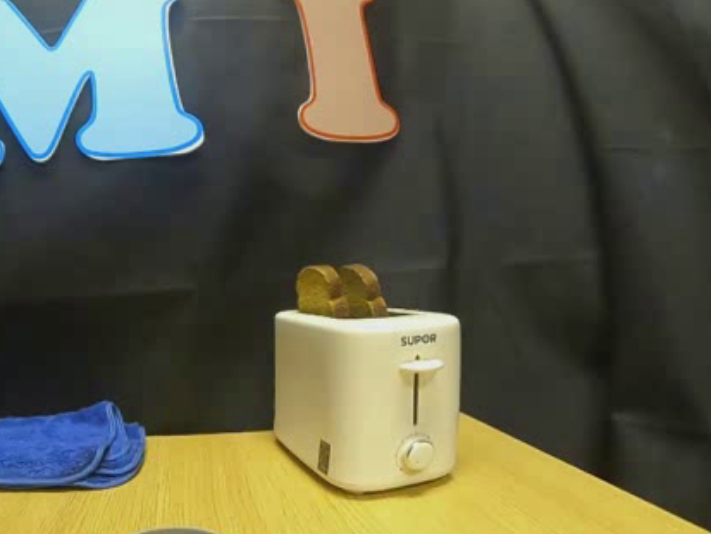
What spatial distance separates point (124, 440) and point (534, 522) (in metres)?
0.411

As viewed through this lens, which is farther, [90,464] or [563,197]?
[563,197]

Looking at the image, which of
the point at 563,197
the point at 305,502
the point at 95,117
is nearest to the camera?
the point at 305,502

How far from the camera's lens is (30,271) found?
546mm

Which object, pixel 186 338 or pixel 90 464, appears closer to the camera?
pixel 90 464

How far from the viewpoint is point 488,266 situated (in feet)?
2.468

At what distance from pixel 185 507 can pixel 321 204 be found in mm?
433

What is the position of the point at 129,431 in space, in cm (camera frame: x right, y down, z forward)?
(-24.1, 20.8, 54.7)

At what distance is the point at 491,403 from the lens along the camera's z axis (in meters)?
0.735

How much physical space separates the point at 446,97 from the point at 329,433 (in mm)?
566

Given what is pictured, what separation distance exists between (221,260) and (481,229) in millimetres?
367

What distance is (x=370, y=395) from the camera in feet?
1.435

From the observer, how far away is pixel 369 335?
440mm

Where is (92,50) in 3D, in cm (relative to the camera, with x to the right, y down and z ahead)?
(-29.6, -31.8, 58.7)

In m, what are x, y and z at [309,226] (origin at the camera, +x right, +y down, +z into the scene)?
(-0.056, -0.055, 0.679)

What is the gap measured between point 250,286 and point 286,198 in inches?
5.12

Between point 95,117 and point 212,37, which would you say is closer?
point 95,117

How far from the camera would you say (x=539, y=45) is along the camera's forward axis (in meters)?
0.741

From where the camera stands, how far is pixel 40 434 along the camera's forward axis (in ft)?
1.534

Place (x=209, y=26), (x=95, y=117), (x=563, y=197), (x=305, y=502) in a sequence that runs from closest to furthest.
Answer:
(x=305, y=502) < (x=95, y=117) < (x=209, y=26) < (x=563, y=197)

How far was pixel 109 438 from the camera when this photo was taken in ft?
1.603

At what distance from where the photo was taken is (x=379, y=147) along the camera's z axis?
728mm

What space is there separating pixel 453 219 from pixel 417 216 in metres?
0.058
